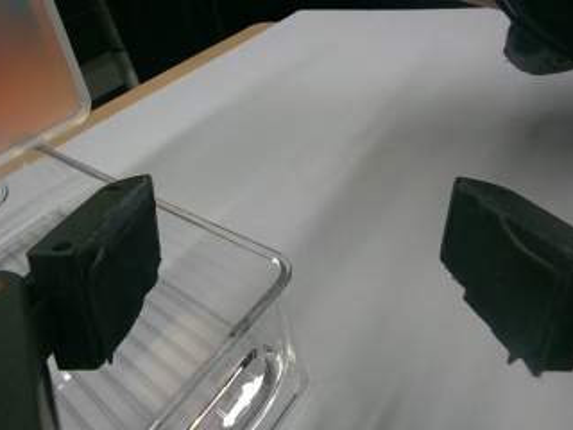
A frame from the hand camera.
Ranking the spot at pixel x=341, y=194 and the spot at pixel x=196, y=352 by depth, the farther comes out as the spot at pixel x=341, y=194.
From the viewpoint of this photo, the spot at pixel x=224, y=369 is 4.8 in away.
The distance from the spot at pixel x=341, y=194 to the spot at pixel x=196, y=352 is 5.6 in.
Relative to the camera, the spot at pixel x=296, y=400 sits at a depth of 6.7 in.
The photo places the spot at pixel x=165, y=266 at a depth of 9.5 in.
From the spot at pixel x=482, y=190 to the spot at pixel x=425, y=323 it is 4.4 in.
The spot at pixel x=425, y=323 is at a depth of 7.4 in.
